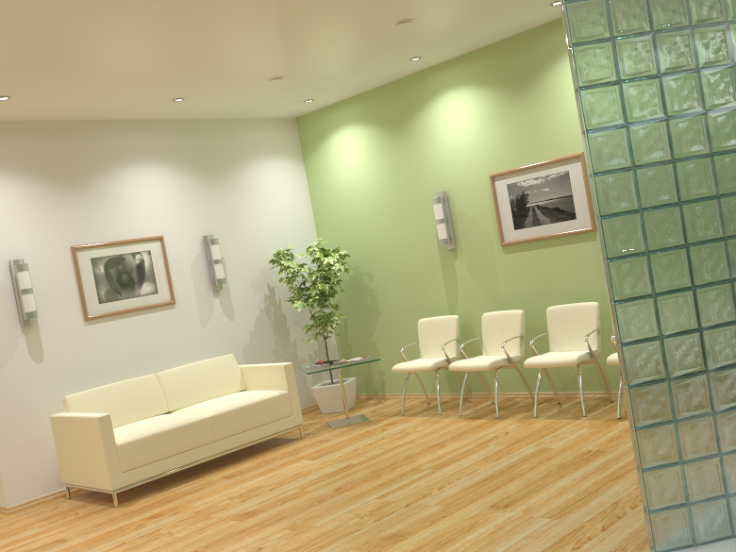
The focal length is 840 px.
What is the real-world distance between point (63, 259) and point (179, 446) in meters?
2.06

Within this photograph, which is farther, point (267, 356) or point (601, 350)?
point (267, 356)

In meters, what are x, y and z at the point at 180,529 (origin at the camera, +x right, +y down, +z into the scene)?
(-1.28, 1.73, 5.61)

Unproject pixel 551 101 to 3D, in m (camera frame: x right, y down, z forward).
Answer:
(1.62, -1.54, 7.54)

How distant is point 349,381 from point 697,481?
17.6 feet

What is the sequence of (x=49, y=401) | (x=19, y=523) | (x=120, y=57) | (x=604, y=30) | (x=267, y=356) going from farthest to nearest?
(x=267, y=356)
(x=49, y=401)
(x=19, y=523)
(x=120, y=57)
(x=604, y=30)

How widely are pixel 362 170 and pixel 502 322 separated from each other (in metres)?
2.42

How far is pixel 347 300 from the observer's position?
963 cm

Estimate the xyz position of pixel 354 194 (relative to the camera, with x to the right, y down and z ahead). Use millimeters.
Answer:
(-155, -901, 9330)

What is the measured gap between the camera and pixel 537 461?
5.85 m

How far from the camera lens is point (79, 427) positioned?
671 cm

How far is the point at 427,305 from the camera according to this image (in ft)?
29.0

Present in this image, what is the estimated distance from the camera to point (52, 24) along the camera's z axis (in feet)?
16.7

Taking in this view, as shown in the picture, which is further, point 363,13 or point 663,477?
point 363,13

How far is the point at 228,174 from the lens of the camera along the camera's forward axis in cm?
900

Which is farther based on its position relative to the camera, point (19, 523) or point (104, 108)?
point (104, 108)

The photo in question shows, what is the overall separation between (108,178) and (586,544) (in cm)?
566

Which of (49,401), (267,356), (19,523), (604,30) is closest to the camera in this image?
(604,30)

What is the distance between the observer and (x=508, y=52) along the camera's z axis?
7.77 metres

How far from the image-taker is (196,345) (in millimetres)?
8456

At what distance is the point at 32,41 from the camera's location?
17.5 feet

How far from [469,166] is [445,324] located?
1.58 m

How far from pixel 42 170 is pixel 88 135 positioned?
1.98 ft
